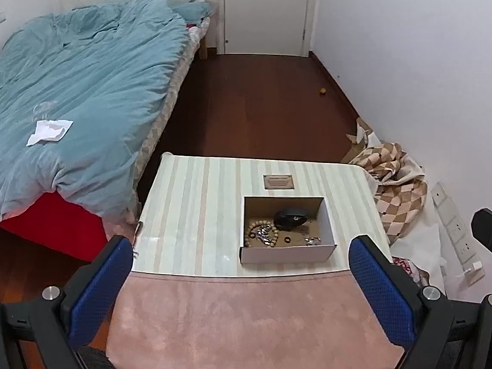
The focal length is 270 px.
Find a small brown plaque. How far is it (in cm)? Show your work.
Location: (272, 181)
Edge pixels: (264, 182), (293, 182)
Apparent span = 293 - 264 = 29 px
Actual span: about 7.5 cm
Distance = focal length * actual span / apparent span = 270 * 7.5 / 29 = 69.8 cm
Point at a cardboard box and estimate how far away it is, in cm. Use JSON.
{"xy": [257, 208], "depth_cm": 56.2}
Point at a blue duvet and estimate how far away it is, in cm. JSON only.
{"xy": [97, 66], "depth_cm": 92.3}
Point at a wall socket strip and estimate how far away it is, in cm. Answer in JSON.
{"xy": [451, 222], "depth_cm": 74.9}
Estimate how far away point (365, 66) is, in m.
1.457
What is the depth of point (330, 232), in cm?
48.3
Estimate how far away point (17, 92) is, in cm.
85.5
